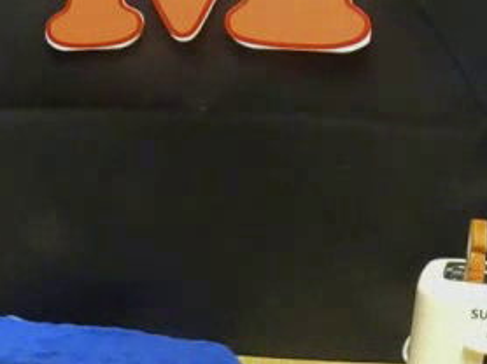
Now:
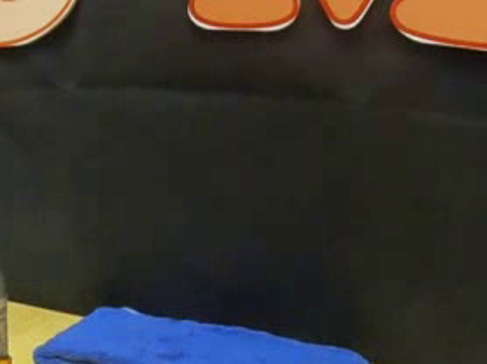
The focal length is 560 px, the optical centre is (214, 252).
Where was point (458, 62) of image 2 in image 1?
[293, 63]
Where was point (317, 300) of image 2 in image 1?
[180, 296]
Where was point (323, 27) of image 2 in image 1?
[164, 40]
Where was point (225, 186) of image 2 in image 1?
[86, 195]
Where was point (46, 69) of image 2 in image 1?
out of view
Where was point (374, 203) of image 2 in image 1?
[221, 202]
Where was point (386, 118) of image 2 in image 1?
[227, 121]
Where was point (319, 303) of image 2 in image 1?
[182, 300]
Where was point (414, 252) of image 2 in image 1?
[264, 246]
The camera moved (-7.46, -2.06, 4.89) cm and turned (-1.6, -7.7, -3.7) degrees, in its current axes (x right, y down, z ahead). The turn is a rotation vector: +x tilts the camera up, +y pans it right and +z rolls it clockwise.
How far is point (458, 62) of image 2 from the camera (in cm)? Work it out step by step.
Match in image 1: (293, 63)
Lens distortion: too large to triangulate
Depth by eye ≈ 51.7 cm
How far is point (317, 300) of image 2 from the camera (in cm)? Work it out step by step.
Match in image 1: (180, 296)
Lens distortion: too large to triangulate
Depth by eye ≈ 65.2 cm
